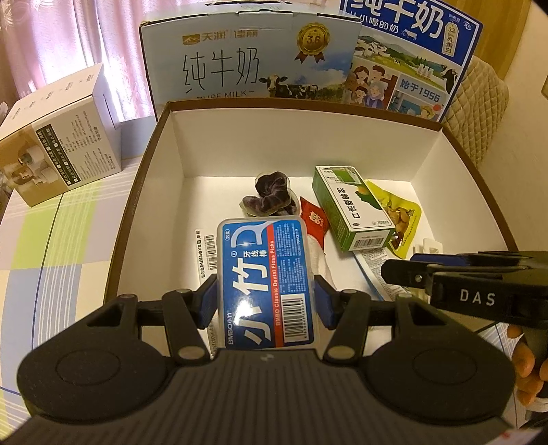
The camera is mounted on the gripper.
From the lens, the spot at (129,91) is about 103.9cm away.
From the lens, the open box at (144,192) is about 18.2cm away.
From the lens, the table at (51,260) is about 23.7cm away.
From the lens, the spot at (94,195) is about 29.9cm away.
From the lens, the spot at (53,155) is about 24.1cm away.
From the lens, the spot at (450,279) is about 10.8cm away.
